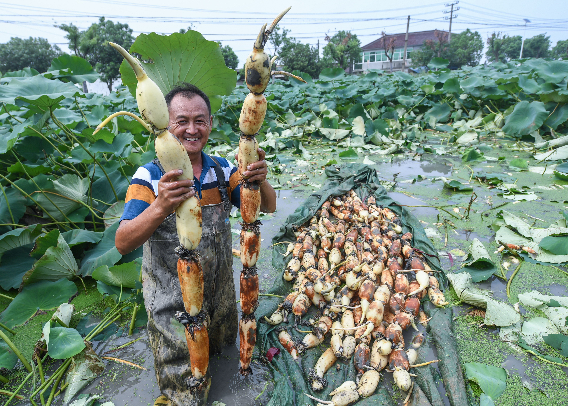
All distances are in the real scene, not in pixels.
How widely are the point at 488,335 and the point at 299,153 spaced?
497 cm

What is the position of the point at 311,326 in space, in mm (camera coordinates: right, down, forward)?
(182, 833, 2057)

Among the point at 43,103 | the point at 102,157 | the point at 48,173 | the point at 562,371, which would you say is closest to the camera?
the point at 562,371

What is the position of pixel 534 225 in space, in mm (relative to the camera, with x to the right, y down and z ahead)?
(2489, 229, 3041)

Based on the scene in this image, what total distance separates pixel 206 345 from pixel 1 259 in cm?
206

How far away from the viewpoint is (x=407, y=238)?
112 inches

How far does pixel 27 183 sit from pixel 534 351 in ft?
13.2

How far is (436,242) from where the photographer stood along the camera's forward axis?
2977 mm

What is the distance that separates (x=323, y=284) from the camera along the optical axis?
86.6 inches

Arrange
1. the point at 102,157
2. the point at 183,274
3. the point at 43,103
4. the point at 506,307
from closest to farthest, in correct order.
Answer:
the point at 183,274
the point at 506,307
the point at 43,103
the point at 102,157

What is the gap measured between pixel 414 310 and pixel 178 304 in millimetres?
1500

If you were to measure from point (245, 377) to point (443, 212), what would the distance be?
2.86 m

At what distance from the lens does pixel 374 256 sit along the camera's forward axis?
8.47 feet

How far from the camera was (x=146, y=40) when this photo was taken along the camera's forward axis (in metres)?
1.85

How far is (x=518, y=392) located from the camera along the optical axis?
154cm

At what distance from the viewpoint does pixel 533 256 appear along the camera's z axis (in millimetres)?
2592

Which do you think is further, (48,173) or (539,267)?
(48,173)

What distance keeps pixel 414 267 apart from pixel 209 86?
2062mm

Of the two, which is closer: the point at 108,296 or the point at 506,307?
the point at 506,307

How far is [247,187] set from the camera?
1.55 m

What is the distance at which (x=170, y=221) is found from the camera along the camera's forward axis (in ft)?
5.12

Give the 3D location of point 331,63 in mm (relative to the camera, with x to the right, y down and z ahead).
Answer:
(4446, -13059, 28516)

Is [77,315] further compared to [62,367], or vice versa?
[77,315]
